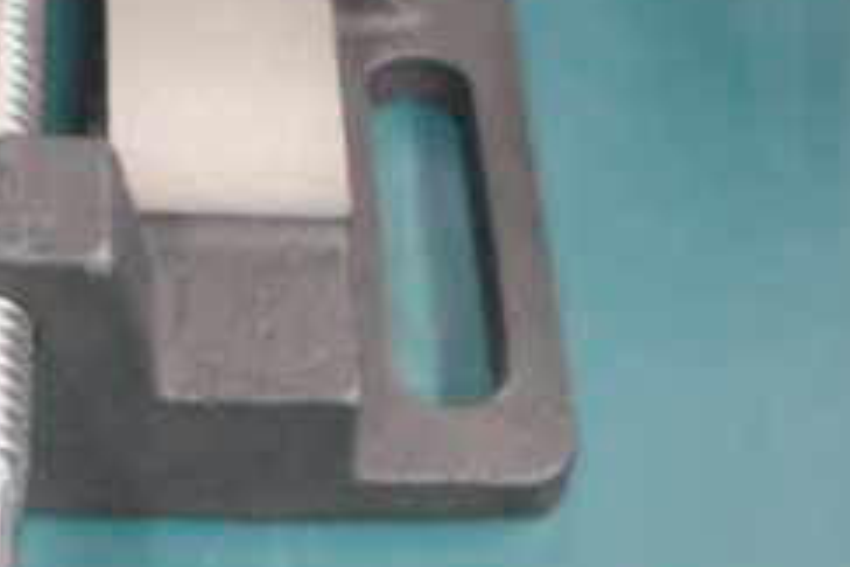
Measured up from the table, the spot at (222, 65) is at 2.8 cm.
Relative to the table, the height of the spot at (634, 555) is 0.0 cm.
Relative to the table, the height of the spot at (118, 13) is 2.8 cm.
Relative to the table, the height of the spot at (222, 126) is 2.8 cm.
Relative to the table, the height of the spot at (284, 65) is 2.8 cm.
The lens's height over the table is 25.3 cm.
